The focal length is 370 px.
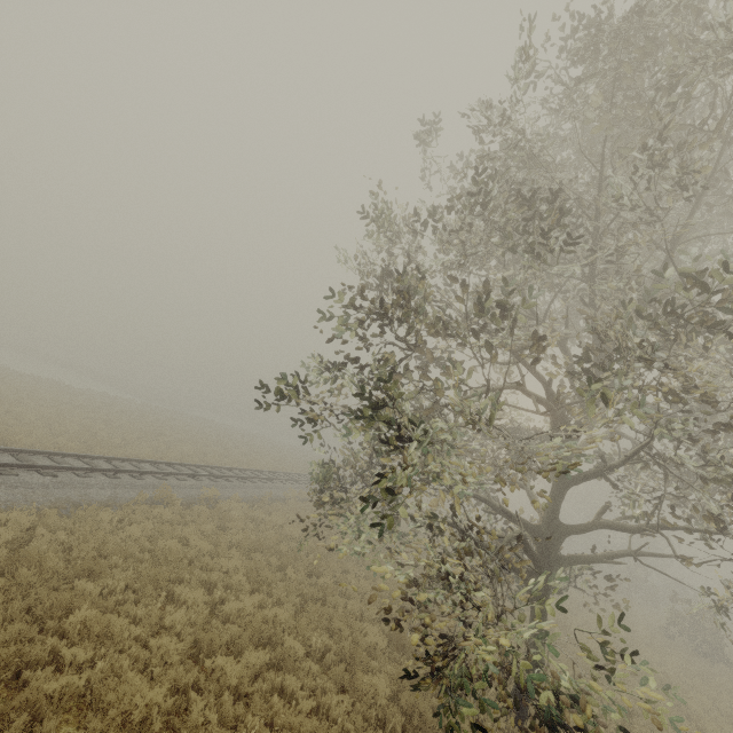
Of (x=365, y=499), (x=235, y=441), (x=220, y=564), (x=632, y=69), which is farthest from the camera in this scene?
(x=235, y=441)

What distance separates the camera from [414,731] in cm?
710

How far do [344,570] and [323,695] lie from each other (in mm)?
7588

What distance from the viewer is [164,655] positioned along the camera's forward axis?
6.46 m

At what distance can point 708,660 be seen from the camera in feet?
61.8

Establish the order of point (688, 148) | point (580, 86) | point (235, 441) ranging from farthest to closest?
point (235, 441) → point (580, 86) → point (688, 148)

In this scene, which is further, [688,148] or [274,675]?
[274,675]

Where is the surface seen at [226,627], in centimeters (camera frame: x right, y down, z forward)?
(-307, 569, 801)

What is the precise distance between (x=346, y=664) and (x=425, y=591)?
125 inches

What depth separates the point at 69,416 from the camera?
22516 millimetres

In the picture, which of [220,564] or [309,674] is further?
[220,564]

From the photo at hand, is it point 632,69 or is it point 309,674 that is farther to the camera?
point 309,674

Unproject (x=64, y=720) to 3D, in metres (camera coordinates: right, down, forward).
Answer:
(-4.23, 4.97, 5.14)

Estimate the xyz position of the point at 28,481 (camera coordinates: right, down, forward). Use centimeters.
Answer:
(-988, 336, 1070)

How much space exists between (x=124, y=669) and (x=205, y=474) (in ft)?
41.9

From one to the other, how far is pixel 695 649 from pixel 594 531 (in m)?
20.7

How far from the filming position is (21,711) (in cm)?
470

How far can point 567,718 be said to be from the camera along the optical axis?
467cm

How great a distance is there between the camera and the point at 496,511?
1052cm

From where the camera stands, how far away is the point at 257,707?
6086 millimetres

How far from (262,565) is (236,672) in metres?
5.44

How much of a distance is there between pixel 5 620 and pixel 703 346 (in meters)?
12.5

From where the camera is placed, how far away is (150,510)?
12.7 m
